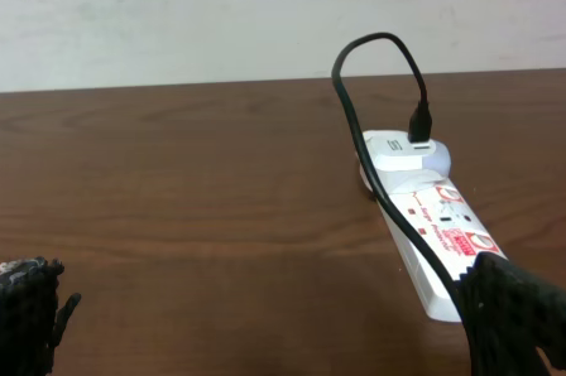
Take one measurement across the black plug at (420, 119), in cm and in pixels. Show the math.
Real size ≈ 3.4 cm
Endpoints: (418, 141), (423, 101)
Apparent size = √((423 − 418)² + (141 − 101)²) = 40 px
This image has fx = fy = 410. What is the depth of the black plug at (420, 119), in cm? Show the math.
Distance = focal length × real size / apparent size = 410 × 3.4 / 40 = 34.9 cm
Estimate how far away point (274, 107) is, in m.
0.54
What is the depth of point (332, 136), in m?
0.47
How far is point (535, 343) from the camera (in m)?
0.07
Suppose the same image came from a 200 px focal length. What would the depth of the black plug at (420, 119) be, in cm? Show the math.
Distance = focal length × real size / apparent size = 200 × 3.4 / 40 = 17.0 cm
